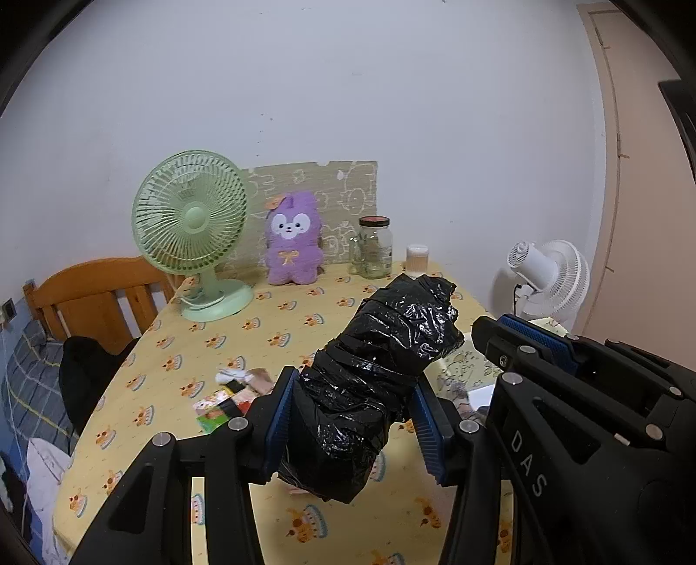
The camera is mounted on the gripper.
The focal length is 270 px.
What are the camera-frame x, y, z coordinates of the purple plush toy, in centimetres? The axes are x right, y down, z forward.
(-13.0, -10.8, 59.2)
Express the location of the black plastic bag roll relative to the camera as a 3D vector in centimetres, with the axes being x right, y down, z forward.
(0.2, 3.3, 9.9)
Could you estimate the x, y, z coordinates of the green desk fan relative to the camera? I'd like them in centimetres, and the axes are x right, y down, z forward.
(-25.7, -15.4, 35.1)
